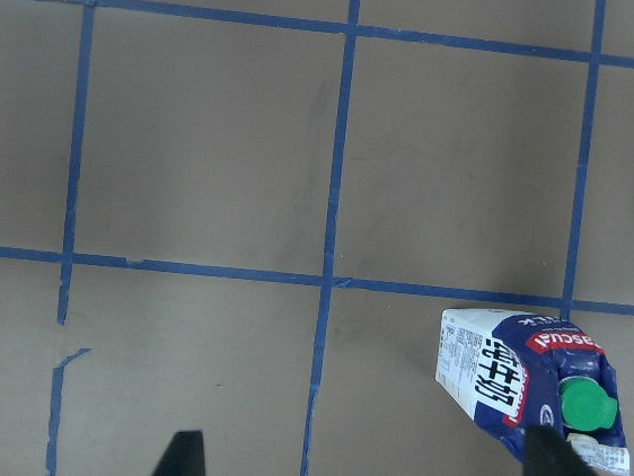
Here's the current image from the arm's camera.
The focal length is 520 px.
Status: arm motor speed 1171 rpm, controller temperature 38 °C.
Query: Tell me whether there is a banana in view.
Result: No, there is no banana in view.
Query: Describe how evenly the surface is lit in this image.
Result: Fairly even, slightly dim
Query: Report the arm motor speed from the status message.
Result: 1171 rpm
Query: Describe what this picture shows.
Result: A blue and white carton with a green cap sits on a grey-brown surface marked with a grid of blue lines, with dark gripper tips at the bottom edge.
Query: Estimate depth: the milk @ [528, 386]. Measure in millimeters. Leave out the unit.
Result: 355
